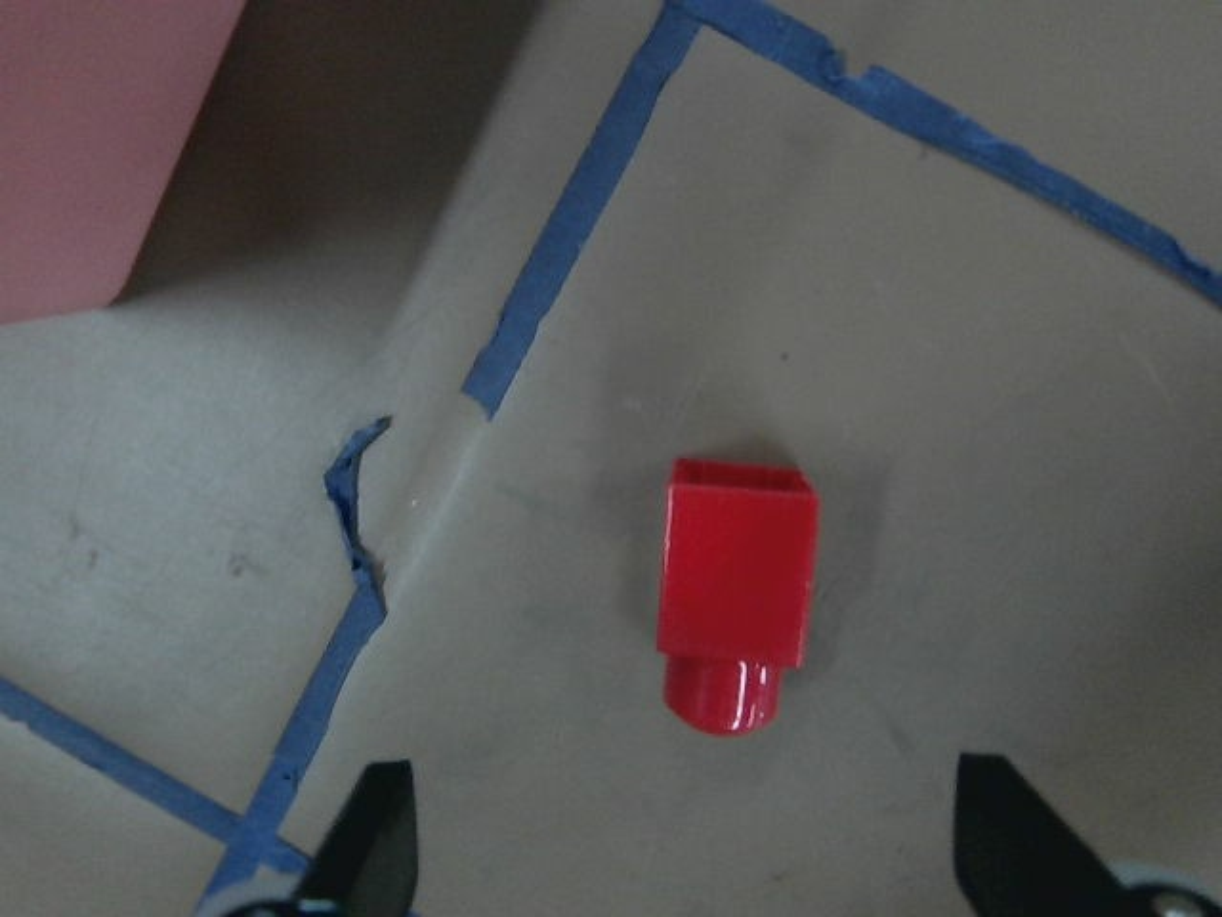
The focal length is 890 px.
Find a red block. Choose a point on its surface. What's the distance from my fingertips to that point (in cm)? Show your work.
Where the fingertips would meet: at (680, 778), depth ~ 16.0 cm
Red block: at (739, 520), depth ~ 18.1 cm
Ahead = object depth - fingertip depth = 18.1 - 16.0 = 2.1 cm
Right of the fingertips ~ 1.4 cm
Down from the fingertips ~ -4.5 cm
Distance = sqrt(ahead**2 + right**2 + down**2) = sqrt(2.1**2 + 1.4**2 + (-4.5)**2) = 5.2 cm
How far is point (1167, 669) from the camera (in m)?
0.210
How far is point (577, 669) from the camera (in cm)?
22.3
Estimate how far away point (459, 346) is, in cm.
21.2
